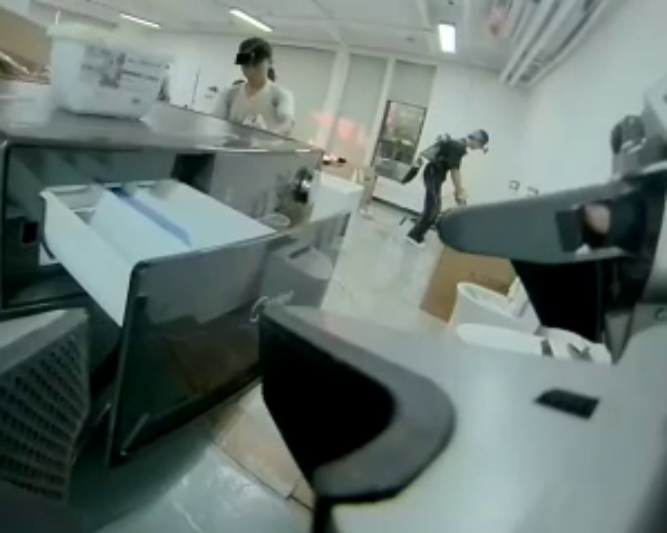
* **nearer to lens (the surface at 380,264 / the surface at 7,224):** the surface at 7,224
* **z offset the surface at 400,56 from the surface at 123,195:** 4.39 m
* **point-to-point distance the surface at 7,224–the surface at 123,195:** 0.10 m
